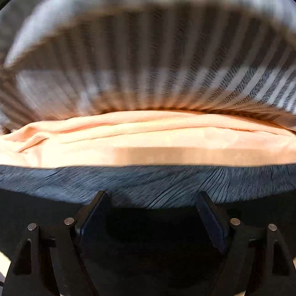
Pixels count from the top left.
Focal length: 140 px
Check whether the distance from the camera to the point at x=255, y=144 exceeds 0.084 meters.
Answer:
Yes.
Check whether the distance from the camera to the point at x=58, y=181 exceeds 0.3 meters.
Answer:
No.
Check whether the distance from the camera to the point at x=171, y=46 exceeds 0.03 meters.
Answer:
Yes.
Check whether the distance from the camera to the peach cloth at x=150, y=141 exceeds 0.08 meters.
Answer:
Yes.
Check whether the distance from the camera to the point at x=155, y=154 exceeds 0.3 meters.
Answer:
No.
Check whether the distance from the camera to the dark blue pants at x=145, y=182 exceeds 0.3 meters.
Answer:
No.
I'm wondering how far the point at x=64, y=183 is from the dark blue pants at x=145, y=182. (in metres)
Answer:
About 0.09 meters.
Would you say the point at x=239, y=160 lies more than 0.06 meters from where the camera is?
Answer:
Yes.
